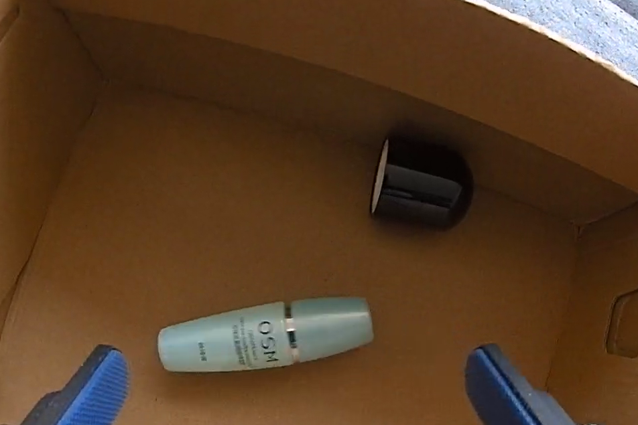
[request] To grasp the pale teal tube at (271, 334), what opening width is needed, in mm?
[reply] 25 mm
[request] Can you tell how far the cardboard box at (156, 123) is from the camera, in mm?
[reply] 203 mm
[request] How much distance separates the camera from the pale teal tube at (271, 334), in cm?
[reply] 15.5 cm
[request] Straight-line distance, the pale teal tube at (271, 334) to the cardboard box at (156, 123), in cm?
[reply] 12.6 cm
